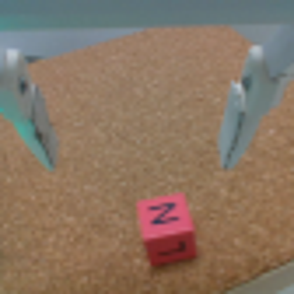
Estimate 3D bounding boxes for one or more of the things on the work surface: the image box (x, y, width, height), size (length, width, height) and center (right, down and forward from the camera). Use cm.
red letter cube: [136, 192, 60, 74], [4.1, 3.3, 3.5], [1.7, 6.1, 26.8] cm

